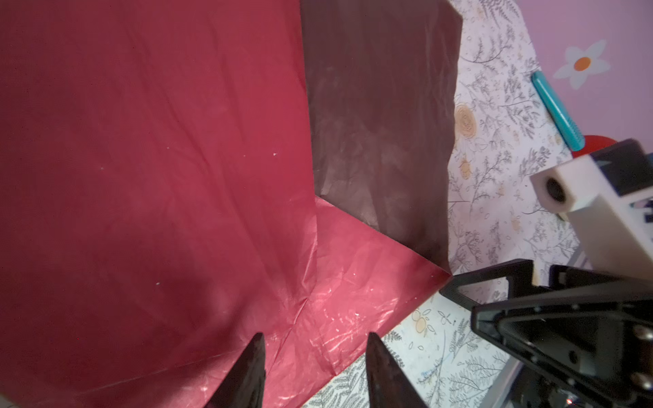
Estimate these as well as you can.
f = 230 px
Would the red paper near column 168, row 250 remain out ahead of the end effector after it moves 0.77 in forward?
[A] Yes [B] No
A
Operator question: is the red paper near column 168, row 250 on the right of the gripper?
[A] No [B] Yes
A
